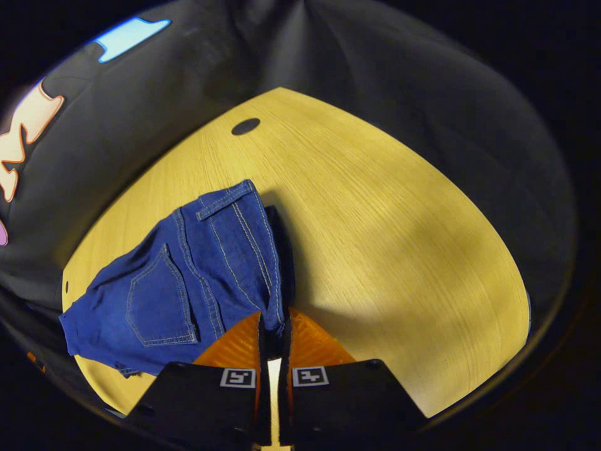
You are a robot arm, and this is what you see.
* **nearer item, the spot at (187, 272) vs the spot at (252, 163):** The spot at (187, 272).
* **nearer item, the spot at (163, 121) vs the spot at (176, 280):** The spot at (176, 280).
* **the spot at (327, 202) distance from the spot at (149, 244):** 22 centimetres.
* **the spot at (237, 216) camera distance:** 17 centimetres.
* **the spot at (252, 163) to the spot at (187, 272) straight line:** 17 centimetres.
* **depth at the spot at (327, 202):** 18 centimetres.
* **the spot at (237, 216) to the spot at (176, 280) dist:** 10 centimetres.
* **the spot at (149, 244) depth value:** 20 centimetres.
